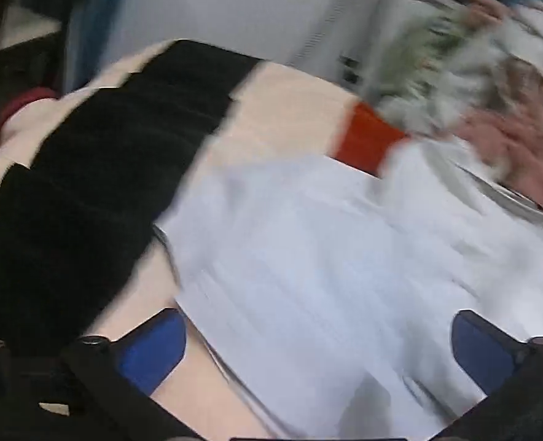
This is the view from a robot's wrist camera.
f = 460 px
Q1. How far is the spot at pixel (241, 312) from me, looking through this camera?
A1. 7.9 inches

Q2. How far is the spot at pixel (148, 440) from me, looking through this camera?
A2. 2.6 inches

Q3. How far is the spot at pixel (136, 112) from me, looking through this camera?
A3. 10.8 inches

